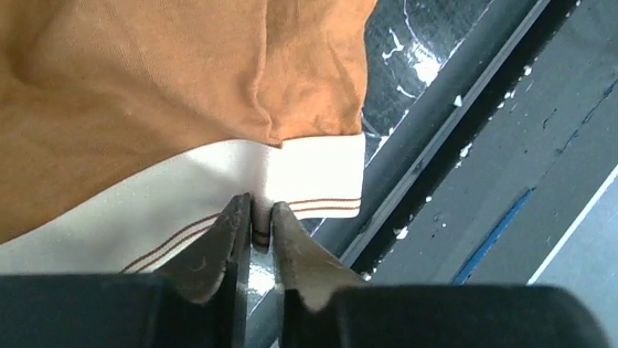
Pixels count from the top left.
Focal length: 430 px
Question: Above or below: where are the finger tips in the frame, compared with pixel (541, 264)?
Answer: above

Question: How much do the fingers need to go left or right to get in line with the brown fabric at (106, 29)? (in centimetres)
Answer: left 3.7

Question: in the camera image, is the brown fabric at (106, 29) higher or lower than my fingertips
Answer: higher

